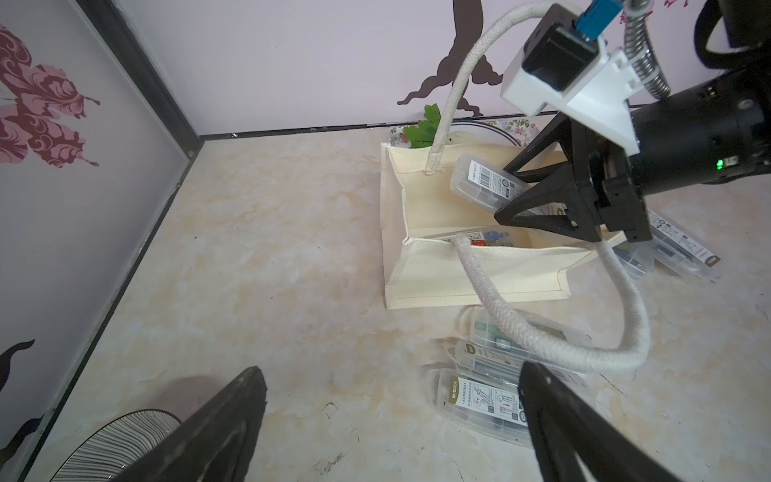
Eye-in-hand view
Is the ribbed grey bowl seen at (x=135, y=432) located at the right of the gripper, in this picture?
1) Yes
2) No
2
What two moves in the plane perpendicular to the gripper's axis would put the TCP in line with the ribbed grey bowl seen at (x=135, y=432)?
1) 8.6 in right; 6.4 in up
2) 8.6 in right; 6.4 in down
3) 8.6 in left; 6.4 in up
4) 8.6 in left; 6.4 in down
4
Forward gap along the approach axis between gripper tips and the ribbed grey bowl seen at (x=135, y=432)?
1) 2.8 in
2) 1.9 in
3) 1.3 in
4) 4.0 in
1
